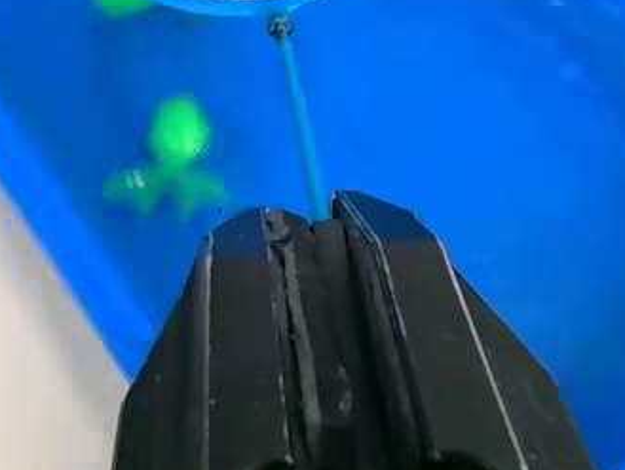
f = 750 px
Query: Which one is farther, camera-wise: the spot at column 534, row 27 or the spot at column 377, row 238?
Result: The spot at column 534, row 27.
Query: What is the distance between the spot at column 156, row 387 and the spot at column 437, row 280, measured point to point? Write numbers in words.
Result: One inch.
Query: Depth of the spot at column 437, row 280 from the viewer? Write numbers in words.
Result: Three inches.
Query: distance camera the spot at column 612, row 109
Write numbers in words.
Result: Nine inches.
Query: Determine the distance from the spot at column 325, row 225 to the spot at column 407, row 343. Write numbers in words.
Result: One inch.
